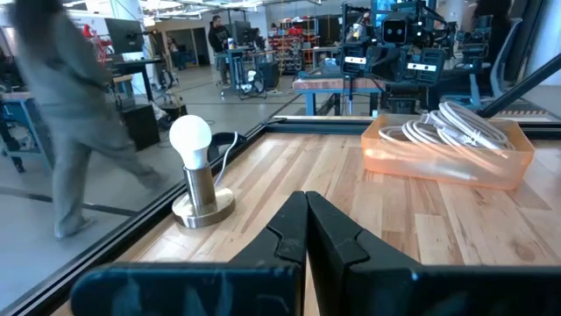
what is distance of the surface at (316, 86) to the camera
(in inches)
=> Estimated at 70.2in.
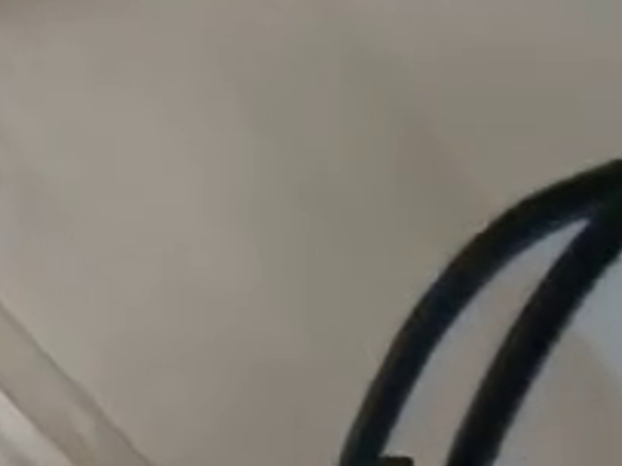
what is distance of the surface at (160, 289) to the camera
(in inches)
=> Estimated at 6.7in.
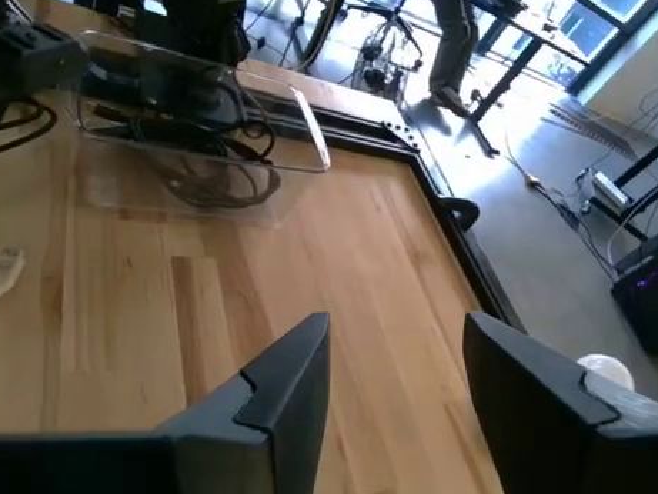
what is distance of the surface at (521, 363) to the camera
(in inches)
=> Estimated at 2.9in.
